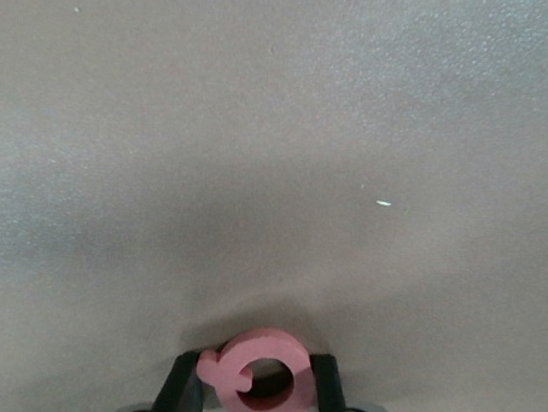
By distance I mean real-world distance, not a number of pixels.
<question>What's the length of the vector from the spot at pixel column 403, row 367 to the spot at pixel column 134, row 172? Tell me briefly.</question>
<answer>Best guess: 10.8cm.</answer>
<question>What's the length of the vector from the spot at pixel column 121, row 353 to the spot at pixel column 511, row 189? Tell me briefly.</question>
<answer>Best guess: 13.7cm.</answer>
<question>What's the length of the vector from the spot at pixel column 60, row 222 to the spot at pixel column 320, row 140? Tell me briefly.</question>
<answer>Best guess: 8.7cm.</answer>
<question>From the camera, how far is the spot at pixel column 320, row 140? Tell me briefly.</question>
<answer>Somewhere near 14.4cm.</answer>
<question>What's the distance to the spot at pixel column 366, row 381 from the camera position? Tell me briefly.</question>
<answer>It's roughly 15.3cm from the lens.</answer>
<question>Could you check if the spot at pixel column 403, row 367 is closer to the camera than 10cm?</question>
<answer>no</answer>
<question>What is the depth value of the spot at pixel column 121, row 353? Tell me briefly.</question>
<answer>15.7cm.</answer>
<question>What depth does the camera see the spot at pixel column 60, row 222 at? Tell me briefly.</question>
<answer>15.2cm.</answer>
